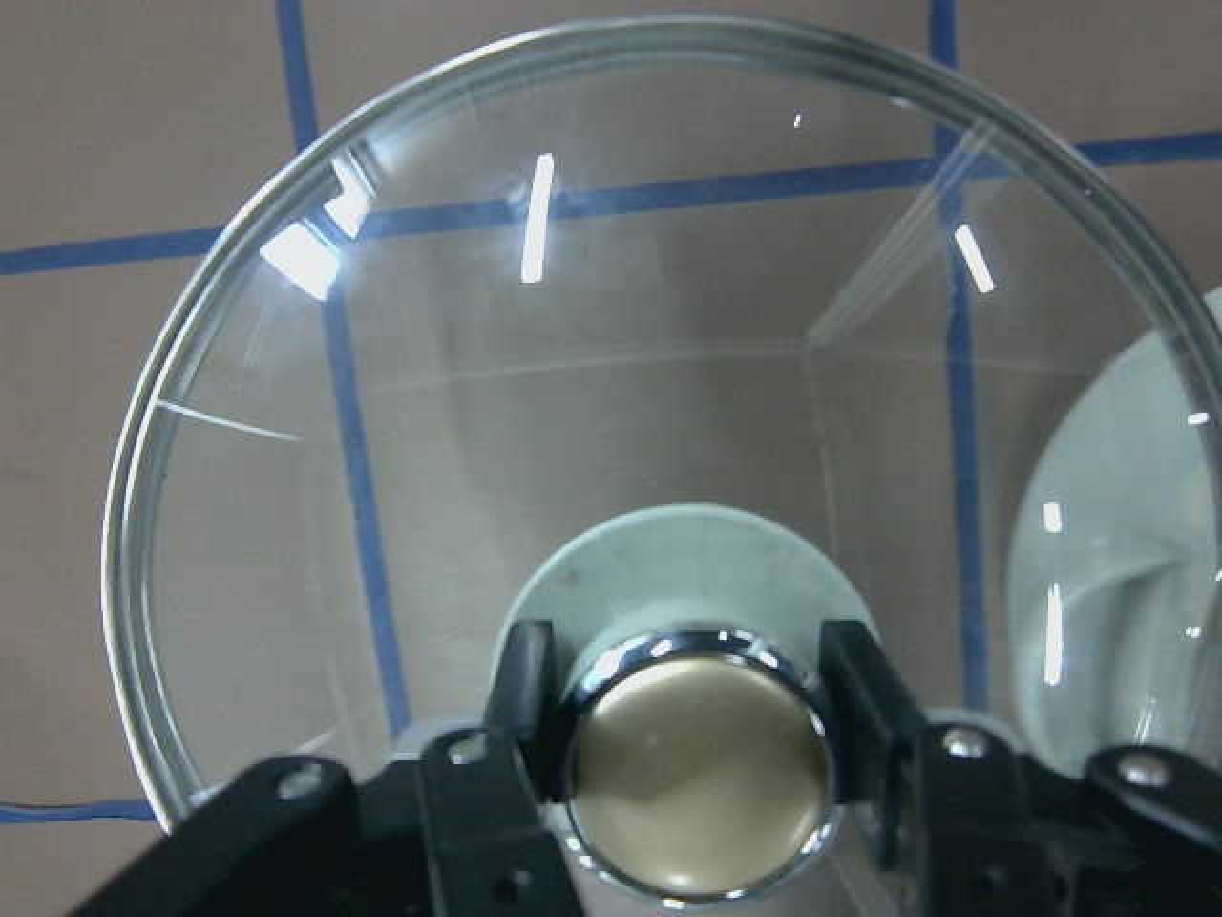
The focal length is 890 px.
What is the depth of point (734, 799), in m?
0.124
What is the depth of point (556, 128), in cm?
33.3
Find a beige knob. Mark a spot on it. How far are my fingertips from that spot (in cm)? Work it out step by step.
Where the fingertips would meet: pixel (691, 672), depth ≈ 15.9 cm
Beige knob: pixel (701, 755), depth ≈ 12.4 cm
Forward = object depth - fingertip depth = 12.4 - 15.9 = -3.5 cm
Right of the fingertips ≈ -0.1 cm
Down from the fingertips ≈ 0.3 cm
Straight-line distance = √(forward² + right² + down²) = √((-3.5)² + (-0.1)² + 0.3²) = 3.5 cm
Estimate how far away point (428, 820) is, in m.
0.095
